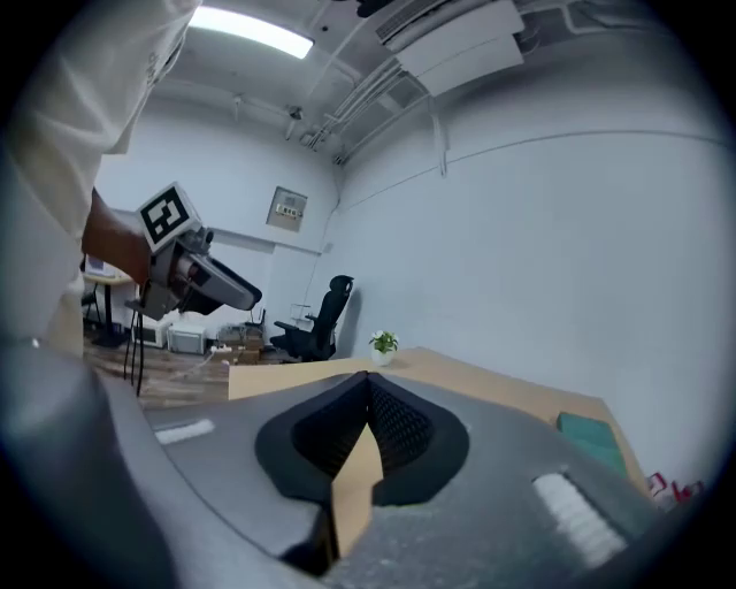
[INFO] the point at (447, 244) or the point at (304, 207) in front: point at (447, 244)
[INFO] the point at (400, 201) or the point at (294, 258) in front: point at (400, 201)
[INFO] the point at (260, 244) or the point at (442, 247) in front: point at (442, 247)
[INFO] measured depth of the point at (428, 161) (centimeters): 120
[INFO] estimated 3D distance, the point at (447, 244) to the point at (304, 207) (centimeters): 195
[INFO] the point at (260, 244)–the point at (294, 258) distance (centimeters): 48
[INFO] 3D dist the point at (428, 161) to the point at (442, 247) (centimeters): 80
